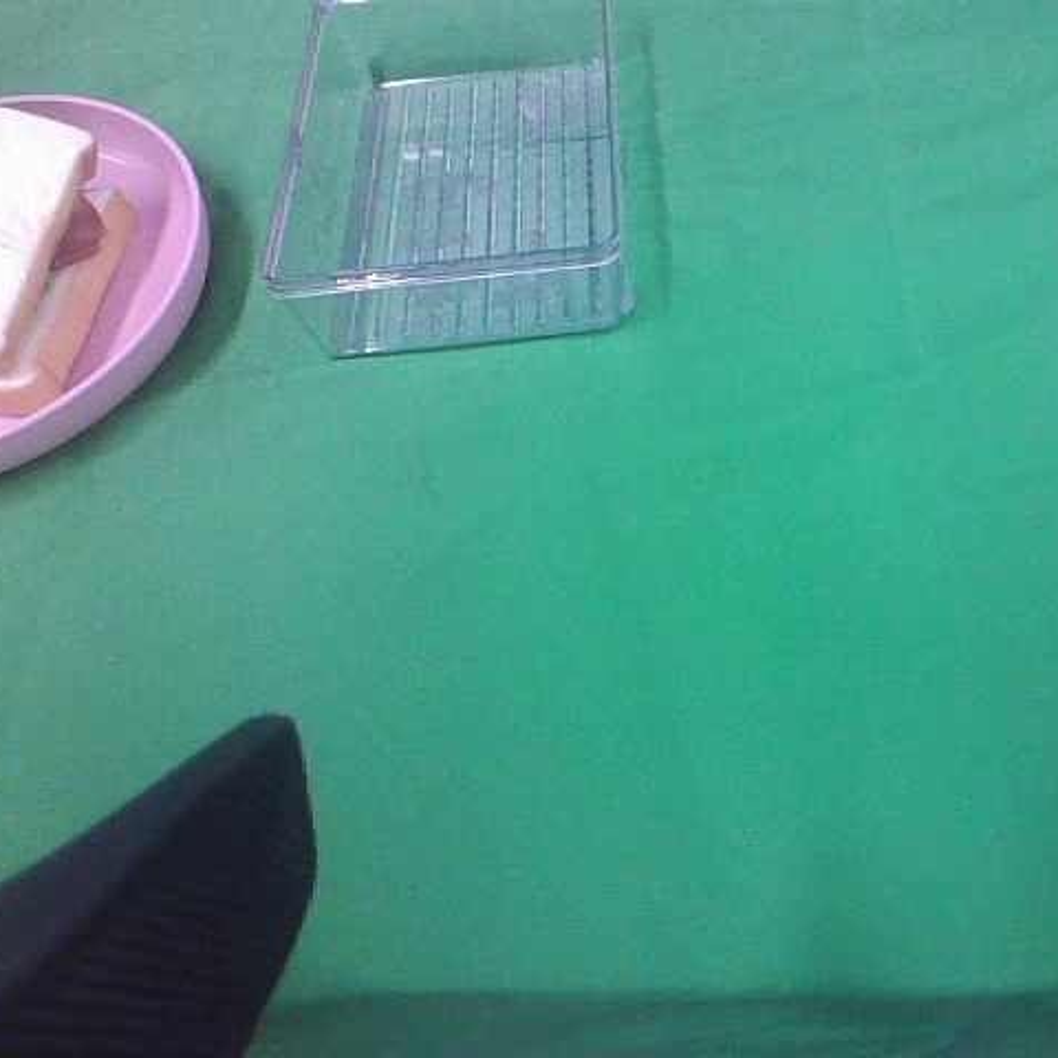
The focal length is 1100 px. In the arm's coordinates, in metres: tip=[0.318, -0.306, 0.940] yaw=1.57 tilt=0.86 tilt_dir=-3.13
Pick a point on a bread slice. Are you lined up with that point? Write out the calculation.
Bread slice: at (76, 292)
Where the gripper would land if lowered straight down: (681, 964)
Gap right in the image ≈ -0.239 m
Gap up in the image ≈ 0.250 m
Image right, in the arm's axes = (cos(yaw), sin(yaw)) = (cos(1.57), sin(1.57)) = (0.001, 1.000)
Image up, in the arm's axes = (-sin(yaw), cos(yaw)) = (-1.000, 0.001)
Move = gap right × image right + gap up × image up = -0.239 × (0.001, 1.000) + 0.250 × (-1.000, 0.001) = (-0.250, -0.239) m
Goal = tip + move = (0.318, -0.306) + (-0.250, -0.239) = (0.068, -0.545) m
Length of the move = √((-0.250)² + (-0.239)²) = 0.346 m
Lined up (within 0.02 m)? 0.346 ≥ 0.02, so no
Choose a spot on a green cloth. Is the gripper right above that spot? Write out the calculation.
Green cloth: at (702, 640)
Where the gripper would land if lowered straight down: (681, 964)
Gap right in the image ≈ 0.007 m
Gap up in the image ≈ 0.097 m
Image right, in the arm's axes = (cos(yaw), sin(yaw)) = (cos(1.57), sin(1.57)) = (0.001, 1.000)
Image up, in the arm's axes = (-sin(yaw), cos(yaw)) = (-1.000, 0.001)
Move = gap right × image right + gap up × image up = 0.007 × (0.001, 1.000) + 0.097 × (-1.000, 0.001) = (-0.097, 0.007) m
Goal = tip + move = (0.318, -0.306) + (-0.097, 0.007) = (0.221, -0.299) m
Length of the move = √((-0.097)² + 0.007²) = 0.097 m
Lined up (within 0.02 m)? 0.097 ≥ 0.02, so no
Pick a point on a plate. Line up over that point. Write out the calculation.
Plate: at (153, 296)
Where the gripper would land if lowered straight down: (681, 964)
Gap right in the image ≈ -0.216 m
Gap up in the image ≈ 0.258 m
Image right, in the arm's axes = (cos(yaw), sin(yaw)) = (cos(1.57), sin(1.57)) = (0.001, 1.000)
Image up, in the arm's axes = (-sin(yaw), cos(yaw)) = (-1.000, 0.001)
Move = gap right × image right + gap up × image up = -0.216 × (0.001, 1.000) + 0.258 × (-1.000, 0.001) = (-0.258, -0.216) m
Goal = tip + move = (0.318, -0.306) + (-0.258, -0.216) = (0.060, -0.522) m
Length of the move = √((-0.258)² + (-0.216)²) = 0.336 m
Already lined up (within 0.02 m)? 0.336 ≥ 0.02, so no
